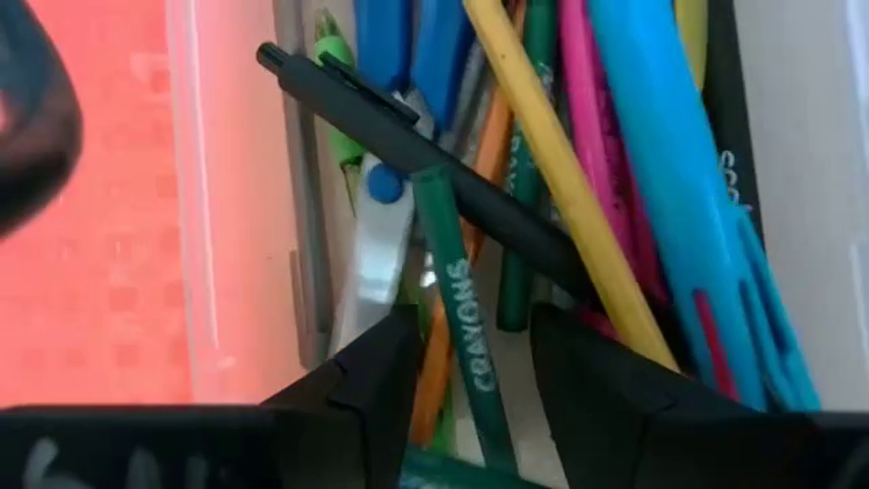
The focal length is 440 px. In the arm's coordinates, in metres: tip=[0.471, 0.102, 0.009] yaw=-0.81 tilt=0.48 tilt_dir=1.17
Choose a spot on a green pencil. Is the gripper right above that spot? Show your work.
Green pencil: at (459, 313)
Where the gripper would land: (478, 325)
Gap right in the image ≈ -0.002 m
Gap up in the image ≈ 0.004 m
Image right, in the arm's axes = (cos(yaw), sin(yaw)) = (cos(-0.81), sin(-0.81)) = (0.689, -0.724)
Image up, in the arm's axes = (-sin(yaw), cos(yaw)) = (0.724, 0.689)
Move = gap right × image right + gap up × image up = -0.002 × (0.689, -0.724) + 0.004 × (0.724, 0.689) = (0.002, 0.004) m
Target = tip + move = (0.471, 0.102) + (0.002, 0.004) = (0.473, 0.106) m
Length of the move = √(0.002² + 0.004²) = 0.004 m
Lined up (within 0.02 m)? 0.004 < 0.02, so yes
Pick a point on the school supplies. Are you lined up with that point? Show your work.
School supplies: at (592, 205)
Where the gripper would land: (478, 325)
Gap right in the image ≈ 0.026 m
Gap up in the image ≈ 0.025 m
Image right, in the arm's axes = (cos(yaw), sin(yaw)) = (cos(-0.81), sin(-0.81)) = (0.689, -0.724)
Image up, in the arm's axes = (-sin(yaw), cos(yaw)) = (0.724, 0.689)
Move = gap right × image right + gap up × image up = 0.026 × (0.689, -0.724) + 0.025 × (0.724, 0.689) = (0.036, -0.002) m
Target = tip + move = (0.471, 0.102) + (0.036, -0.002) = (0.507, 0.100) m
Length of the move = √(0.036² + (-0.002)²) = 0.036 m
Lined up (within 0.02 m)? 0.036 ≥ 0.02, so no
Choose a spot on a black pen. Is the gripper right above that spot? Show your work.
Black pen: at (406, 150)
Where the gripper would land: (478, 325)
Gap right in the image ≈ -0.012 m
Gap up in the image ≈ 0.039 m
Image right, in the arm's axes = (cos(yaw), sin(yaw)) = (cos(-0.81), sin(-0.81)) = (0.689, -0.724)
Image up, in the arm's axes = (-sin(yaw), cos(yaw)) = (0.724, 0.689)
Move = gap right × image right + gap up × image up = -0.012 × (0.689, -0.724) + 0.039 × (0.724, 0.689) = (0.020, 0.036) m
Target = tip + move = (0.471, 0.102) + (0.020, 0.036) = (0.491, 0.138) m
Length of the move = √(0.020² + 0.036²) = 0.041 m
Lined up (within 0.02 m)? 0.041 ≥ 0.02, so no
